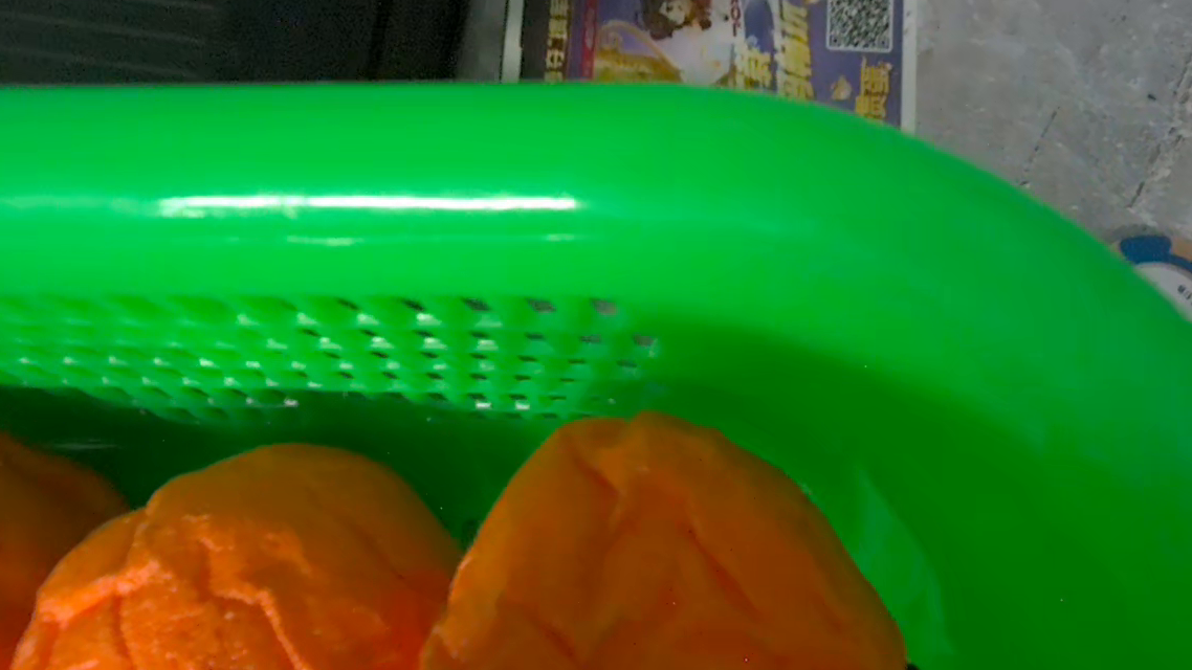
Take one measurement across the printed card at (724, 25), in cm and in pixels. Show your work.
Physical size: about 9.3 cm
Edges: (516, 1), (914, 47)
Apparent size = sqrt((914 - 516)^2 + (47 - 1)^2) = 401 px
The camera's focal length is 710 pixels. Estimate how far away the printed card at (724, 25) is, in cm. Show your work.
Depth = focal length * physical size / apparent size = 710 * 9.3 / 401 = 16.5 cm
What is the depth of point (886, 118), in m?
0.160
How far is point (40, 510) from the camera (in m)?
0.118
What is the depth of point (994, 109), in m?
0.168
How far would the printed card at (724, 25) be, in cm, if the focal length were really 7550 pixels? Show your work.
Depth = focal length * physical size / apparent size = 7550 * 9.3 / 401 = 175.1 cm
